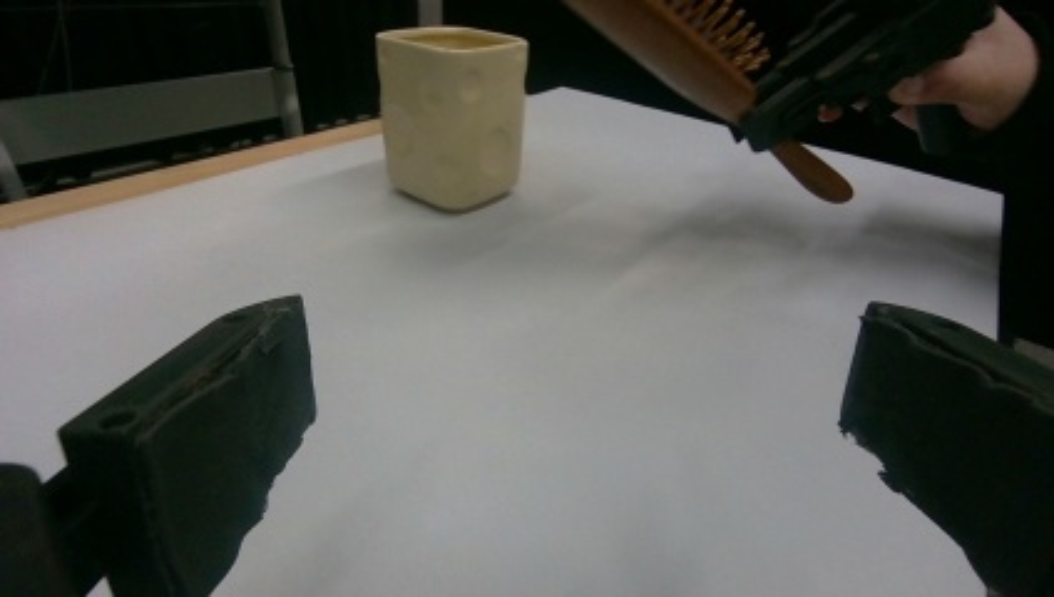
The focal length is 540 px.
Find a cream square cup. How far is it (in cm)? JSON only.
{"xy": [451, 68], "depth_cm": 32.7}
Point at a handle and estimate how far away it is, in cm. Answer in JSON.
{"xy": [819, 177], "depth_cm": 33.4}
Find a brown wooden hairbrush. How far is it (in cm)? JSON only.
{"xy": [682, 36], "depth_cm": 26.4}
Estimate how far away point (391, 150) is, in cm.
38.7
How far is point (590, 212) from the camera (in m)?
0.407
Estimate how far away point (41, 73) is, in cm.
146.6
